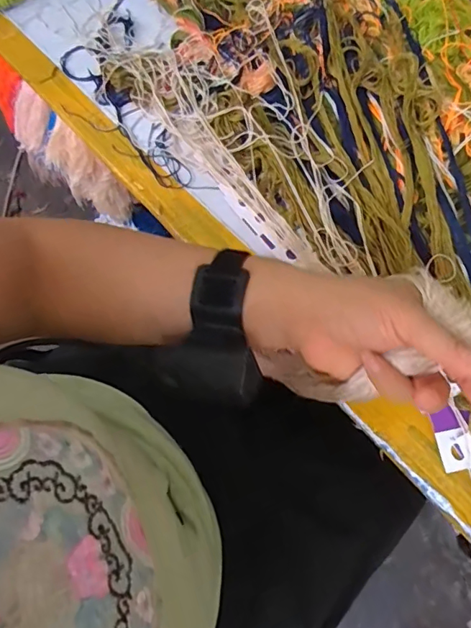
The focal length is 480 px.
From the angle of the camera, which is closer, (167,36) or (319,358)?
(319,358)

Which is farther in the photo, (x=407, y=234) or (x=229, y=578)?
(x=229, y=578)

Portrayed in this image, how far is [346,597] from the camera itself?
492mm

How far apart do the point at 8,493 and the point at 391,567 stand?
0.931 meters

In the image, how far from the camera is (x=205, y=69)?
538mm

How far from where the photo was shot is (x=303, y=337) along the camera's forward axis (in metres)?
0.319

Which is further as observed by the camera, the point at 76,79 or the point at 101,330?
the point at 76,79

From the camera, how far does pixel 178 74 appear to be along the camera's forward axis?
0.537 m

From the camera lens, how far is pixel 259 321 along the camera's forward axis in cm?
32.0

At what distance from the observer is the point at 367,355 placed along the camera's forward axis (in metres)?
0.305

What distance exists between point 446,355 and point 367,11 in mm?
408

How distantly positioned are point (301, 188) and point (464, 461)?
28.1 cm

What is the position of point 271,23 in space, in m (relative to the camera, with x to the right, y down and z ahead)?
(0.040, -0.327, 0.506)

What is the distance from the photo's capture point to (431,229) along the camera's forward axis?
0.413 metres

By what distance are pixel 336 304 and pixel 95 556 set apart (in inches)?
7.27

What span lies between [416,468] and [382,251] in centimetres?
18.5

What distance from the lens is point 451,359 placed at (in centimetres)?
27.8

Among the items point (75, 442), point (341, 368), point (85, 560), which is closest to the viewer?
point (85, 560)

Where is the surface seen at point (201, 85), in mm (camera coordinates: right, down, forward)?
(-38, -262, 529)

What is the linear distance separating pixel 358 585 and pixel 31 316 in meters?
0.408

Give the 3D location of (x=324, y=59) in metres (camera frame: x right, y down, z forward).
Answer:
(0.093, -0.265, 0.467)

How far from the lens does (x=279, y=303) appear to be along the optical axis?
1.015 ft

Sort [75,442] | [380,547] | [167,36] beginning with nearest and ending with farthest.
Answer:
[75,442], [380,547], [167,36]
